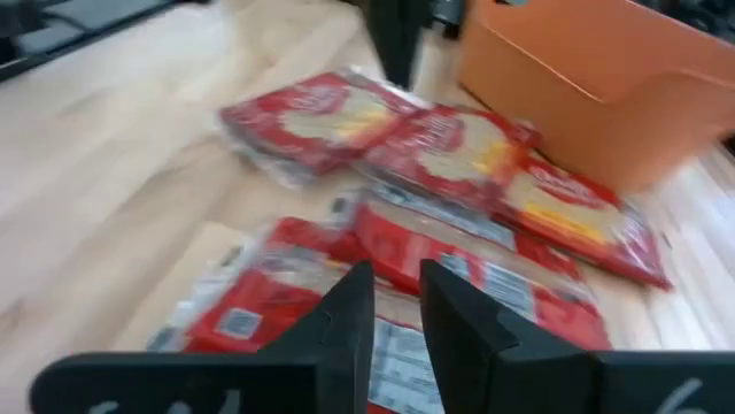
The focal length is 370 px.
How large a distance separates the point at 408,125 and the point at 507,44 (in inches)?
6.01

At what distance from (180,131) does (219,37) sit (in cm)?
17.8

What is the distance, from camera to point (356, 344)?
0.068 m

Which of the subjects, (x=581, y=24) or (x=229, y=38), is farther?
(x=581, y=24)

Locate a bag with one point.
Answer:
(301, 271)

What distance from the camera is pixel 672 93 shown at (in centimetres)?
27.0

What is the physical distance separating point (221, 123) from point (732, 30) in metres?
4.872

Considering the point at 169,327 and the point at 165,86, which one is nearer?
the point at 169,327

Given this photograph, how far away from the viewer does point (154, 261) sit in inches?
7.84

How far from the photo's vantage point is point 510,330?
0.212ft

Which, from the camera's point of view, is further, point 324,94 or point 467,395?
point 324,94

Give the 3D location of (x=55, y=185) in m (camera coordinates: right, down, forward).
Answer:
(-0.185, -0.014, 0.219)

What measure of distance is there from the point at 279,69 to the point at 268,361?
38.7 cm

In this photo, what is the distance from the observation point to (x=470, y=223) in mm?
253

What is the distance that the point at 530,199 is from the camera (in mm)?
292

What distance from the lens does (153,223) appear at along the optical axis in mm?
215

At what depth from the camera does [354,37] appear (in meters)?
0.484

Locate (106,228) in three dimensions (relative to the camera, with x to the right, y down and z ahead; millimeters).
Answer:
(-146, 11, 207)
